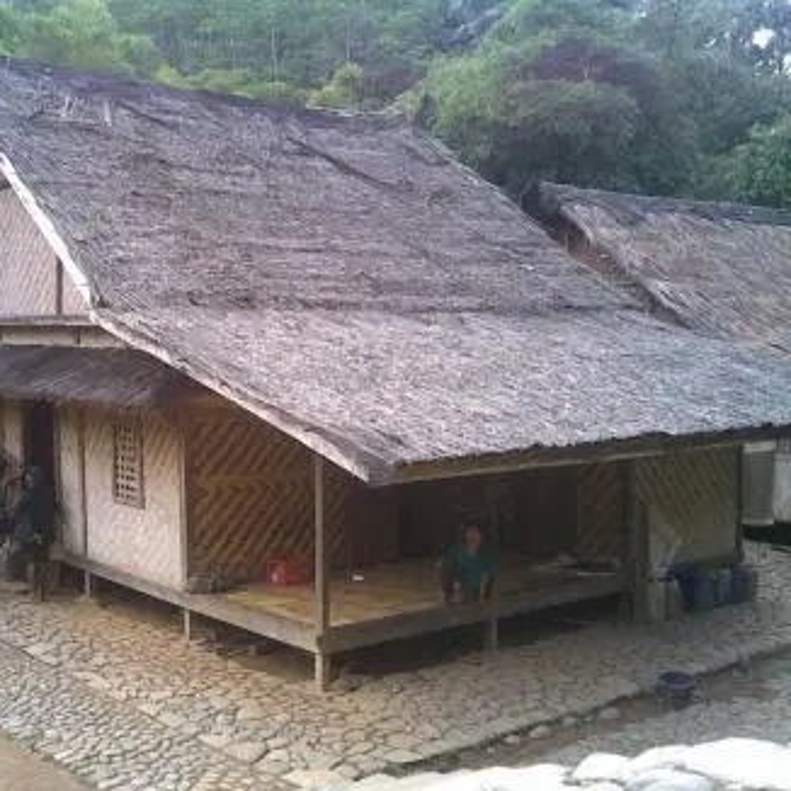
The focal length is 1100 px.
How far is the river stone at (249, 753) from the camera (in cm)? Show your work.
Edge pixels: (226, 749), (267, 749)
True span ≈ 28.8 cm
Span in the image = 267 - 226 = 41 px
Distance from the camera = focal length × true span / span in the image = 1100 × 28.8 / 41 = 772.7 cm
